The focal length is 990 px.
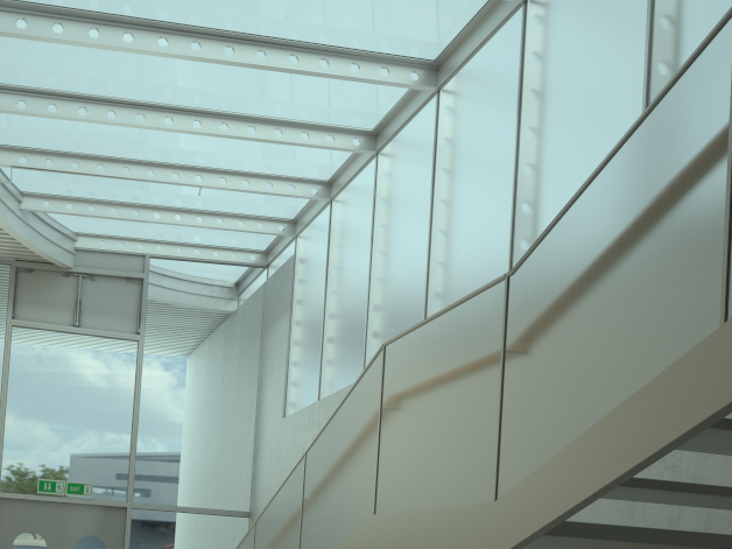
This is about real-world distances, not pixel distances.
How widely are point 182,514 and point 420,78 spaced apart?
796cm

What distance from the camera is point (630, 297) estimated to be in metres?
3.59

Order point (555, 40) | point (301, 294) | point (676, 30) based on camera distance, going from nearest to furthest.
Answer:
point (676, 30)
point (555, 40)
point (301, 294)

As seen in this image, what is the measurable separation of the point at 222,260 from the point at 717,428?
44.3ft

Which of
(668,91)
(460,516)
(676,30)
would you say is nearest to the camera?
(668,91)

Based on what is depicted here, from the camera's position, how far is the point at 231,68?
10318 mm

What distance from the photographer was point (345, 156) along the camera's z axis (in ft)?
41.4

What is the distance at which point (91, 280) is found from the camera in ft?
51.1

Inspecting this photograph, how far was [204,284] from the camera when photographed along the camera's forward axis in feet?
52.9

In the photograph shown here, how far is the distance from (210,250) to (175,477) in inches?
145

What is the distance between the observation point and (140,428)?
15162 millimetres

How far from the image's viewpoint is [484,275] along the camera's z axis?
8578 mm

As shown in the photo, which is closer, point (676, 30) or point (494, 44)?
point (676, 30)

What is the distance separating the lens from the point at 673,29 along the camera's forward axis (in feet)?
21.8

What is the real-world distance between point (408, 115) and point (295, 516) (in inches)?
202

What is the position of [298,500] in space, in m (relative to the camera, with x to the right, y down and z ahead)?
(-0.49, 1.64, 7.16)

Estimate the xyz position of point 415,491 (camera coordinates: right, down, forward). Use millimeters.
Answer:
(265, 1112, 5096)

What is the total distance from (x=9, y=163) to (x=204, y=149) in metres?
2.31

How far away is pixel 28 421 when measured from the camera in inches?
576

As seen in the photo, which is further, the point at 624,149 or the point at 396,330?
the point at 396,330

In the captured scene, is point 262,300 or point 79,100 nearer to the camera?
point 79,100

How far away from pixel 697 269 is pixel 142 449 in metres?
12.9

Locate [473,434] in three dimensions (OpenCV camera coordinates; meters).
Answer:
(0.50, 0.72, 4.56)
